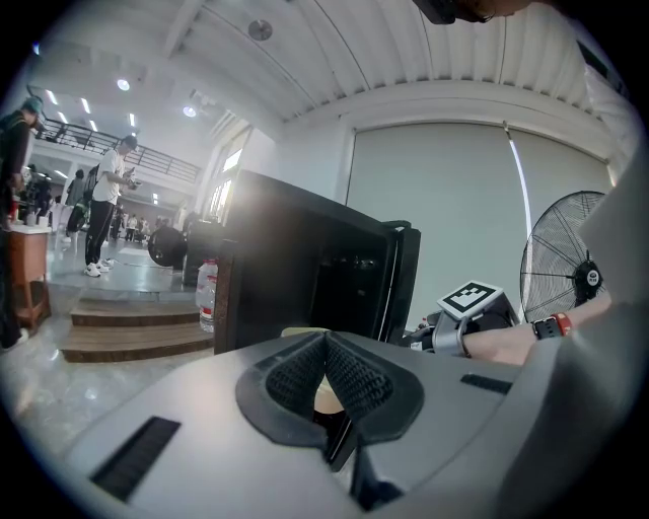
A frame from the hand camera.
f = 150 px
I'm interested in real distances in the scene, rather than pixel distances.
Euclidean distance the spot at (x=321, y=143) to the spot at (x=292, y=308): 209.0 cm
the spot at (x=292, y=308) depth: 59.7 cm
the spot at (x=321, y=173) distance from the spot at (x=353, y=398): 195.1 cm
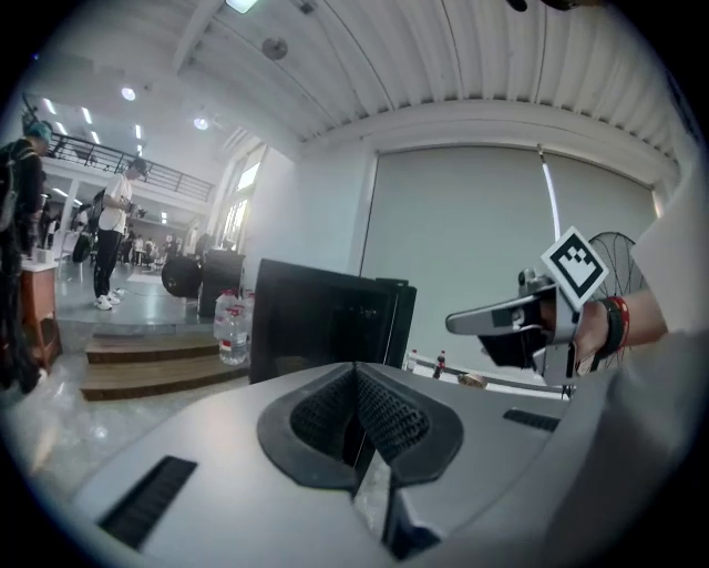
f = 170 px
Euclidean distance the spot at (x=343, y=374) to the spot at (x=464, y=306): 161.2 cm
the spot at (x=464, y=306) depth: 134.4 cm
the spot at (x=232, y=375) distance from the spot at (x=284, y=232): 188.3 cm
